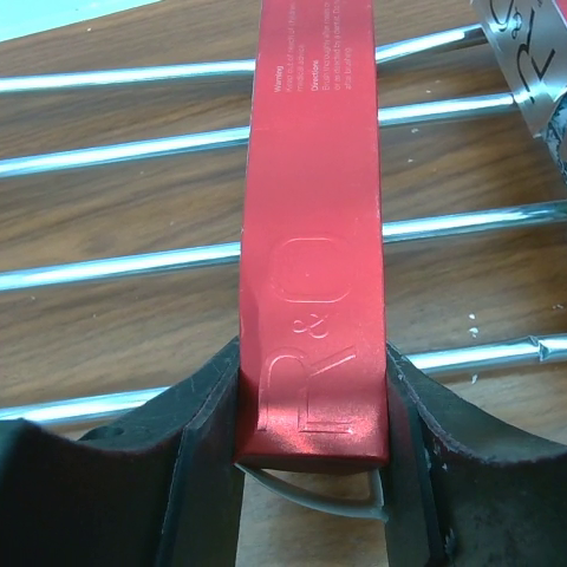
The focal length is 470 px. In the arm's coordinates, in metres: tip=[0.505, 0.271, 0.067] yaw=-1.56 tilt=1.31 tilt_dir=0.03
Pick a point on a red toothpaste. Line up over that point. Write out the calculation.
Red toothpaste: at (312, 236)
Spot straight below the gripper: (310, 346)
Gap right in the image ≈ 0.004 m
Gap up in the image ≈ 0.020 m
Image right, in the arm's axes = (cos(yaw), sin(yaw)) = (cos(-1.56), sin(-1.56)) = (0.011, -1.000)
Image up, in the arm's axes = (-sin(yaw), cos(yaw)) = (1.000, 0.011)
Move = gap right · image right + gap up · image up = 0.004 · (0.011, -1.000) + 0.020 · (1.000, 0.011) = (0.020, -0.004) m
Target = tip + move = (0.505, 0.271) + (0.020, -0.004) = (0.525, 0.267) m
Distance to move = √(0.020² + (-0.004)²) = 0.02040 m
Already lined up (within 0.02 m)? 0.02040 ≥ 0.02, so no
